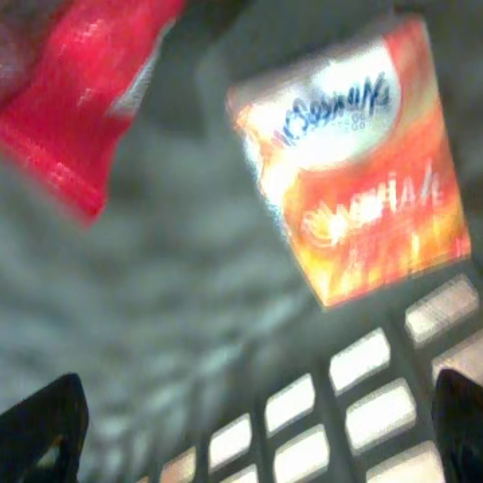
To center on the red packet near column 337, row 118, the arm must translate right.
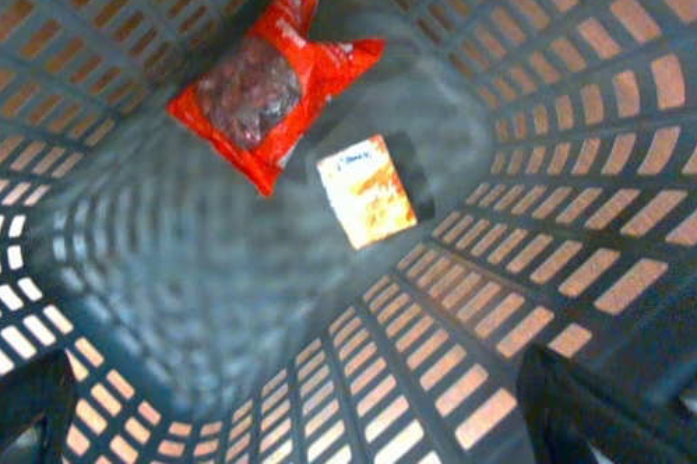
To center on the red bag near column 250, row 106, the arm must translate left.
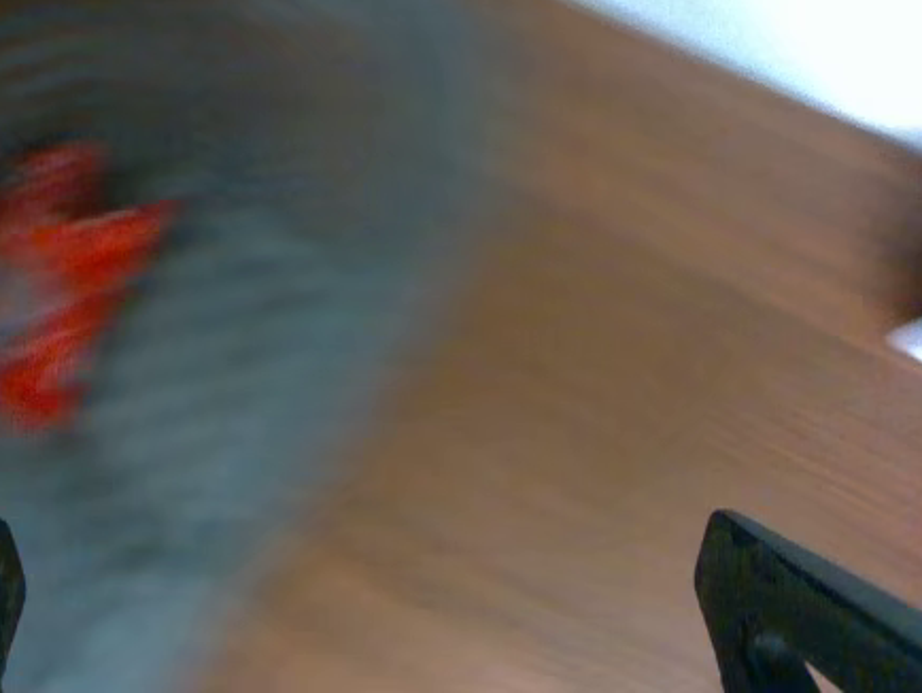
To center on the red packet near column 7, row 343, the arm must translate left.
